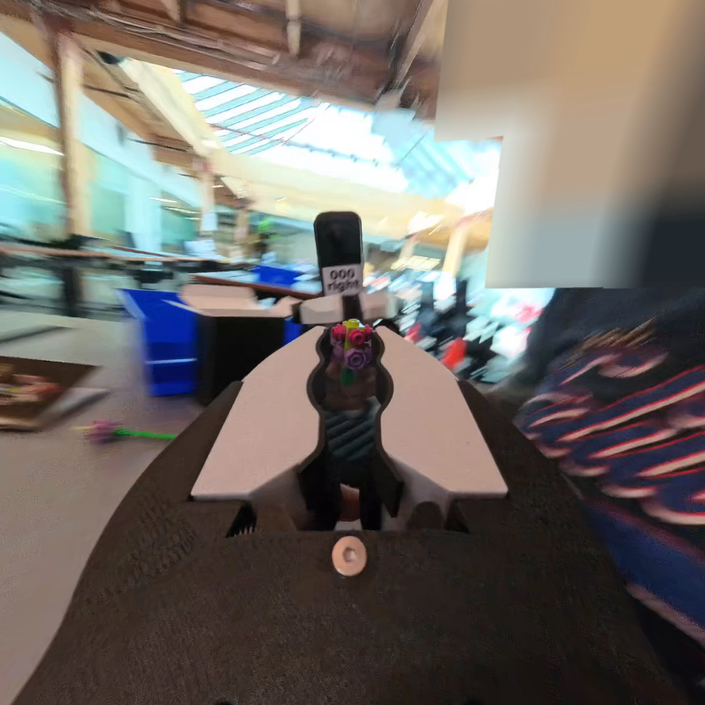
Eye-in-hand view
Measure the blue bin located at (167, 339) to the dark booklet located at (34, 389), straight line. (Unit: m) Answer: 0.3
Which is nearer to the camera, would you say: the green stem located at (126, 433) or the blue bin located at (167, 339)? Answer: green stem
Depth check: is the spot at pixel (401, 113) in front of the spot at pixel (256, 106) from the camera's point of view? Write 1 for yes and 0 for no. Answer: 1
